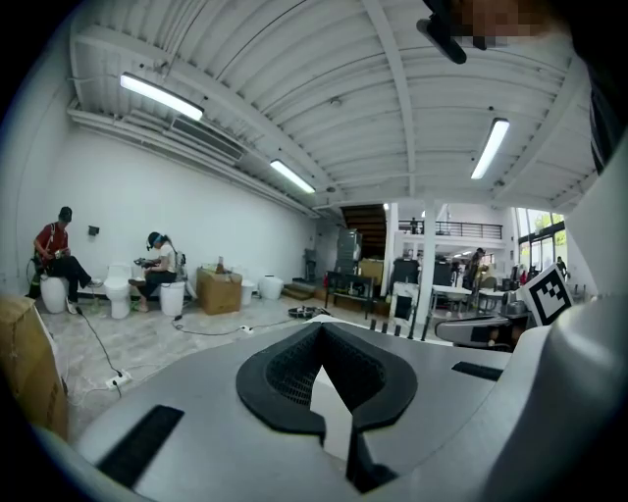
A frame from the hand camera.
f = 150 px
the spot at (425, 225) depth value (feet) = 9.0
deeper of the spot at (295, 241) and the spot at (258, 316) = spot at (295, 241)
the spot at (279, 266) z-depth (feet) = 13.5
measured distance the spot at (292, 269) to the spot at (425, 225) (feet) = 12.4
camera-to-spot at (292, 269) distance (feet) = 15.2
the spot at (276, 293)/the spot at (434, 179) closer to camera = spot at (434, 179)
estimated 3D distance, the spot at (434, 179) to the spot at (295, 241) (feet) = 13.0
